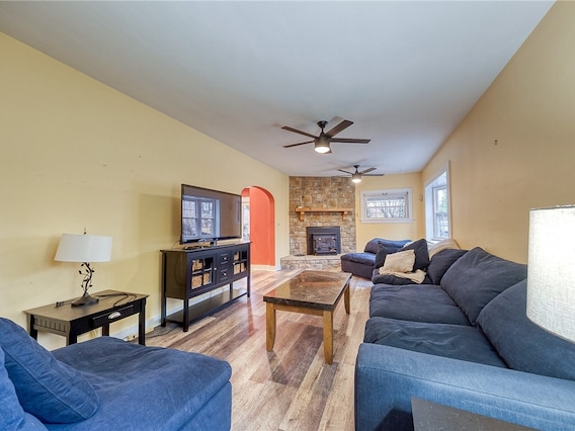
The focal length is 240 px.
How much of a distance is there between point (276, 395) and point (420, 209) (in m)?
5.75

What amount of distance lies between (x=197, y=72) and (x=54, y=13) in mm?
893

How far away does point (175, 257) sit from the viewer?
2.88 meters

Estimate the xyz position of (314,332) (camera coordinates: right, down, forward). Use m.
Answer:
(0.30, 1.28, 2.63)

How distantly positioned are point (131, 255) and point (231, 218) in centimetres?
145

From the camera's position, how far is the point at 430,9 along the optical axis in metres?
1.44

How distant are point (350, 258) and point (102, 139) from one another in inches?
179

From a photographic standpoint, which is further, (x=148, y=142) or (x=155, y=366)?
(x=148, y=142)

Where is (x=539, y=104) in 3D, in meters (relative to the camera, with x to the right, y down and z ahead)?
(1.69, -0.74, 1.56)

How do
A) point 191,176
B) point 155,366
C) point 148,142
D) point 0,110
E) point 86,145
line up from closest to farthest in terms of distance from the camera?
1. point 155,366
2. point 0,110
3. point 86,145
4. point 148,142
5. point 191,176

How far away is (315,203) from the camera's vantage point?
22.1ft

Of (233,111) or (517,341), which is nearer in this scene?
(517,341)

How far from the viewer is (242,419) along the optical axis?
59.4 inches

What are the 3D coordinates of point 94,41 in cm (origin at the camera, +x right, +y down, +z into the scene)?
(-142, -128, 184)

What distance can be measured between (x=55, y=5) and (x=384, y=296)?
3224mm

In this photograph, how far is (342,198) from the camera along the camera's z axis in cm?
678

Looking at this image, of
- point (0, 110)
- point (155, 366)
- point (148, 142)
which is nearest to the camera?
point (155, 366)

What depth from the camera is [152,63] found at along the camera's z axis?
6.70ft

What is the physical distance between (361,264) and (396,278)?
6.97 ft

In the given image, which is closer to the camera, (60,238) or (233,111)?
(60,238)

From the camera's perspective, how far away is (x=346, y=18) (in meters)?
1.53

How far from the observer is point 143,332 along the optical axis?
223cm

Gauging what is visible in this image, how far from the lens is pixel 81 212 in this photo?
2253 millimetres
